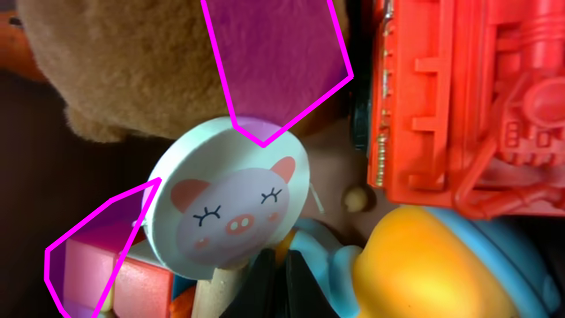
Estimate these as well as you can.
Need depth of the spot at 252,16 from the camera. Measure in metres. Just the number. 0.064
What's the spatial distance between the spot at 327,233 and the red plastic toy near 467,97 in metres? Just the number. 0.086
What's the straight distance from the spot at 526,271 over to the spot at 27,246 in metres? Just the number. 0.168
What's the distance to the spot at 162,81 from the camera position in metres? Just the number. 0.067
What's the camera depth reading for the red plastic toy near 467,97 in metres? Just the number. 0.054
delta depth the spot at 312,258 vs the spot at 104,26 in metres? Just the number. 0.032
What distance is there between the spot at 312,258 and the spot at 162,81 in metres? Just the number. 0.069
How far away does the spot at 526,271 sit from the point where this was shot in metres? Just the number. 0.071
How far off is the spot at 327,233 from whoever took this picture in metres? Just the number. 0.126
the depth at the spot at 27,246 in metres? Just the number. 0.114
